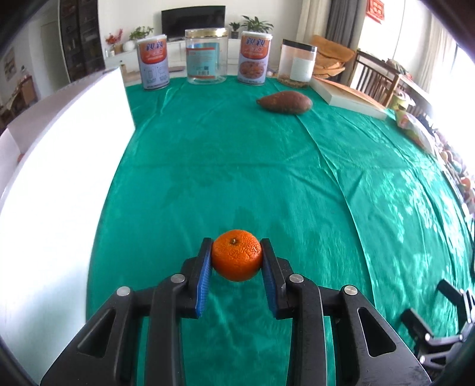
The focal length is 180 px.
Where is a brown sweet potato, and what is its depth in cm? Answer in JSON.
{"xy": [286, 102], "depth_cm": 25.0}
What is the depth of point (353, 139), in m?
0.25
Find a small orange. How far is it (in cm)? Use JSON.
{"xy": [236, 252], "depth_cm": 9.7}
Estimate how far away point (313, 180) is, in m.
0.19
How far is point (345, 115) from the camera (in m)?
0.31
